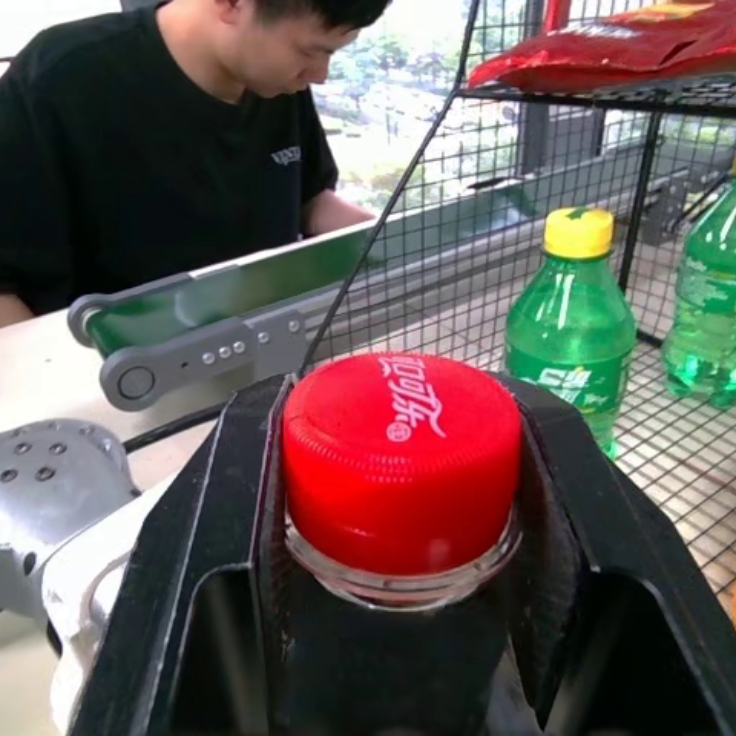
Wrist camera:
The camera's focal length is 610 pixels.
The red cap has a width of 3 centimeters.
Measured from the camera, the farther of the black shirt and the red cap is the black shirt.
A straight line from the black shirt to the red cap would be 75 centimeters long.
